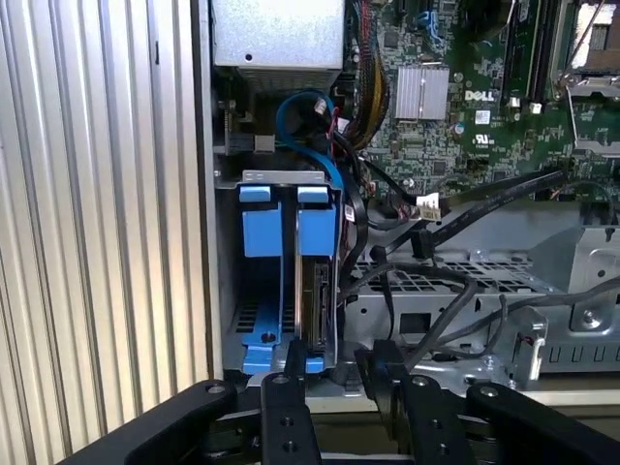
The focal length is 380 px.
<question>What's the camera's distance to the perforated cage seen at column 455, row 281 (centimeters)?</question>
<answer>31.3 centimetres</answer>
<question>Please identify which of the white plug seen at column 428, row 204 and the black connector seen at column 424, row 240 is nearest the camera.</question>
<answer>the black connector</answer>
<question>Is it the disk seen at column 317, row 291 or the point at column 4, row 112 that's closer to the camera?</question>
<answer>the disk seen at column 317, row 291</answer>
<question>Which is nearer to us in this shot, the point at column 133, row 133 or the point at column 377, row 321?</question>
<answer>the point at column 377, row 321</answer>
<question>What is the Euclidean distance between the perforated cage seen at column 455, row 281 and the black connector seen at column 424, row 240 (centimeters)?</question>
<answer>14.5 centimetres</answer>
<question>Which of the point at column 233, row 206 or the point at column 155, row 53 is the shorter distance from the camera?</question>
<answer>the point at column 233, row 206</answer>
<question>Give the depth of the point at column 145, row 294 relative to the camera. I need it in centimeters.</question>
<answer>37.7 centimetres</answer>
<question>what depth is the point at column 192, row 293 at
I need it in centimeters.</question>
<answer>37.9 centimetres</answer>
